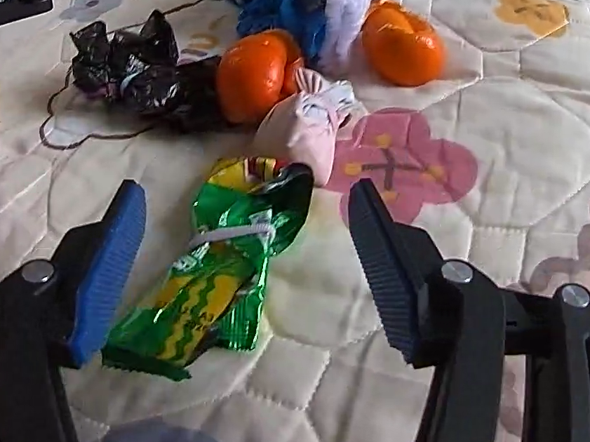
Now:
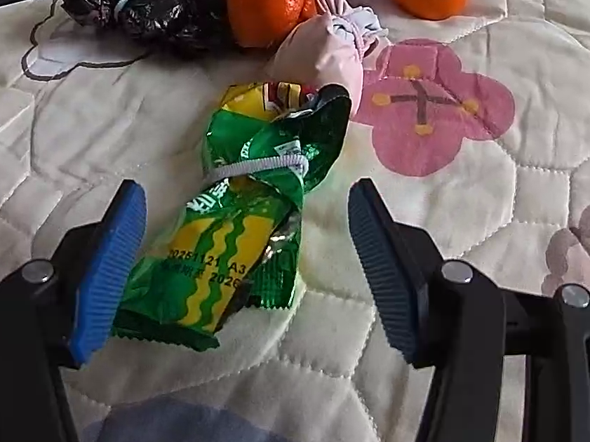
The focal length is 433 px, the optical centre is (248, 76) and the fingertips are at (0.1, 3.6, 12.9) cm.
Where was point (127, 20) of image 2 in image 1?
[130, 98]
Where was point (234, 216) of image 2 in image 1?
[209, 275]
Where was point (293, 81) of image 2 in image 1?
[270, 156]
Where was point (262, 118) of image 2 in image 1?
[241, 189]
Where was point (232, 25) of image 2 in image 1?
[221, 103]
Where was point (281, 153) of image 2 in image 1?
[253, 221]
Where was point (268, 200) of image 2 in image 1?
[238, 262]
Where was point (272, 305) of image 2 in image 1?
[239, 347]
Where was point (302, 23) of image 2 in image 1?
[282, 101]
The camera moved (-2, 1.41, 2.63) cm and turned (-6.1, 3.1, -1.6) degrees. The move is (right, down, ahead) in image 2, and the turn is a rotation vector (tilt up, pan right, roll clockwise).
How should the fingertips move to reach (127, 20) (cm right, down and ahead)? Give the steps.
Match in image 1: (130, 98)
Lens distortion: too large to triangulate
Depth by eye ≈ 23.1 cm
Right of the camera ≈ -6.7 cm
Down from the camera ≈ -3.1 cm
From the fingertips = (right, down, depth) - fingertips = (-6.7, -3.1, 23.1) - (0.1, 3.6, 12.9) = (-6.8, -6.7, 10.2) cm
If I closed now, would that point be between the fingertips? no
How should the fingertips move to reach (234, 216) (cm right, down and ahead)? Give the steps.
Match in image 1: (209, 275)
Lens distortion: too large to triangulate
Depth by eye ≈ 12.3 cm
Right of the camera = (x - centre x) · depth / focal length = (234 - 248) · 12.3 / 433 = -0.4 cm
Down from the camera = (y - centre y) · depth / focal length = (216 - 76) · 12.3 / 433 = 4.0 cm
From the fingertips = (right, down, depth) - fingertips = (-0.4, 4.0, 12.3) - (0.1, 3.6, 12.9) = (-0.5, 0.4, -0.6) cm
If I closed now, would that point be between the fingertips? yes
